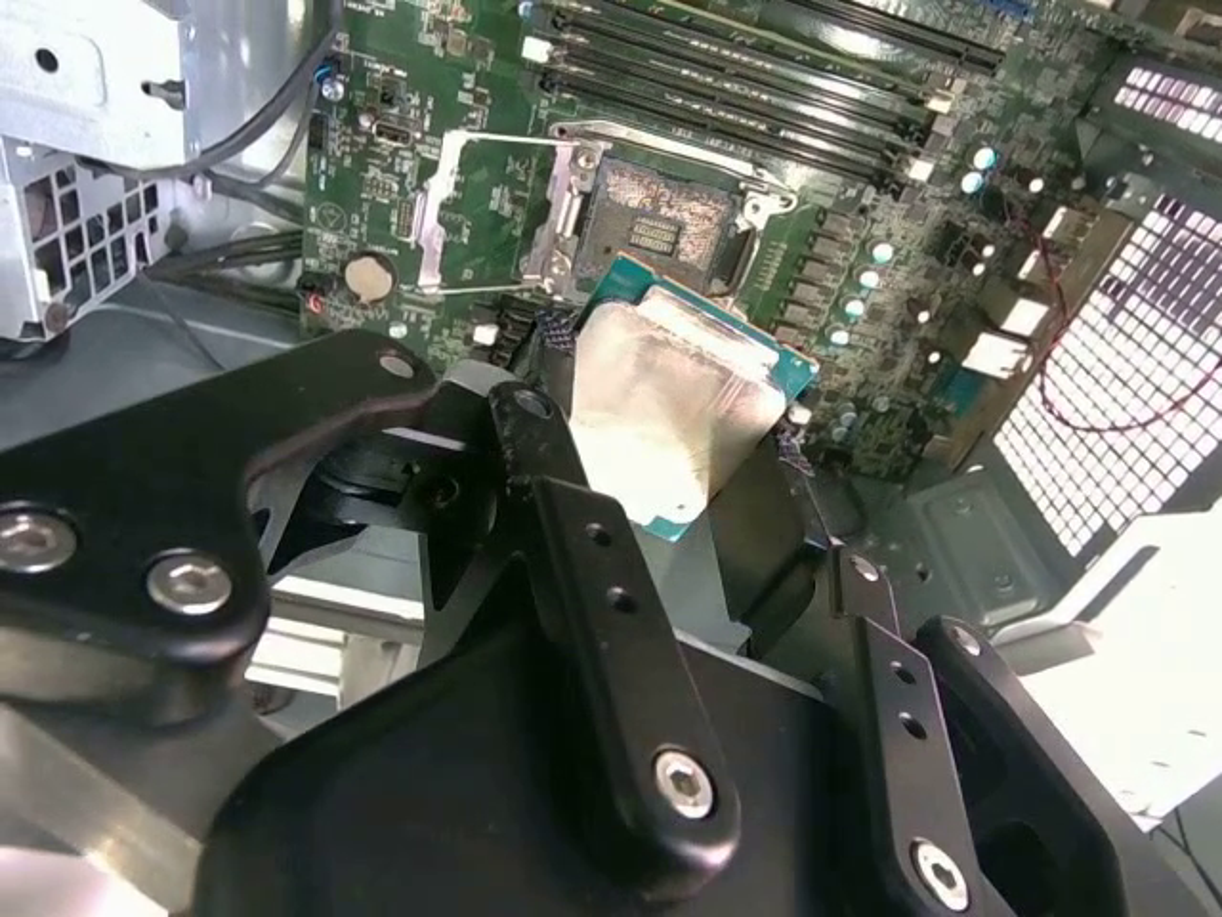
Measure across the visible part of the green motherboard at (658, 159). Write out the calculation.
Real size ≈ 27.9 cm
Endpoints: (341, 80), (1028, 252)
Apparent size = sqrt((1028 - 341)^2 + (252 - 80)^2) = 708 px
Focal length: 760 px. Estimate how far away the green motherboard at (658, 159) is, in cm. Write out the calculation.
Depth = focal length * real size / apparent size = 760 * 27.9 / 708 = 29.9 cm
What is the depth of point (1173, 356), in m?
0.24
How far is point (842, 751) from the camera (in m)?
0.08
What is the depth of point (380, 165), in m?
0.30
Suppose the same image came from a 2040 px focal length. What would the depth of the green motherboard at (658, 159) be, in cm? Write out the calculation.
Depth = focal length * real size / apparent size = 2040 * 27.9 / 708 = 80.4 cm
